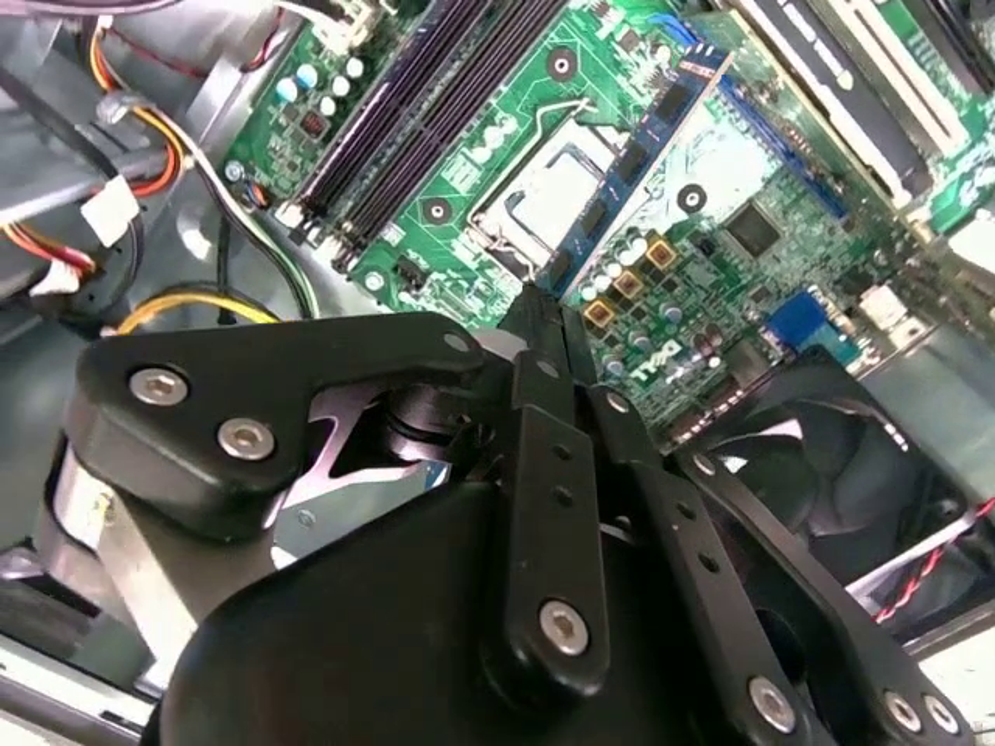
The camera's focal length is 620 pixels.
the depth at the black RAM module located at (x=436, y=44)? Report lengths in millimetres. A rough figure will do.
224 millimetres.
